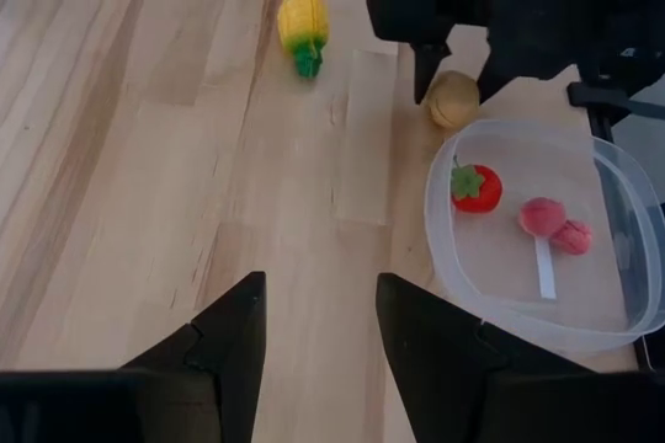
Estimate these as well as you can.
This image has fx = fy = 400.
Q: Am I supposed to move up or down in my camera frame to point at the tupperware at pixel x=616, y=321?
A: down
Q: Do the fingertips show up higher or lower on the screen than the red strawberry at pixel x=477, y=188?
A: lower
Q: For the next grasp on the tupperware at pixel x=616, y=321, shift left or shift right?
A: right
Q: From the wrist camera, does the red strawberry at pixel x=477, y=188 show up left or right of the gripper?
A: right
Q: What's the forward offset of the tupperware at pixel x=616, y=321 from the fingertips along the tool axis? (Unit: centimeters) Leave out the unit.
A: 17.6
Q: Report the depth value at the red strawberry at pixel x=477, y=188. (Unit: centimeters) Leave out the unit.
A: 31.3
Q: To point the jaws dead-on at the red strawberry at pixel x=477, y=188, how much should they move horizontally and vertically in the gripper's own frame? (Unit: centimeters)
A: 14.0 right, then 2.4 down
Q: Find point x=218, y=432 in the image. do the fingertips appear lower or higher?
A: higher
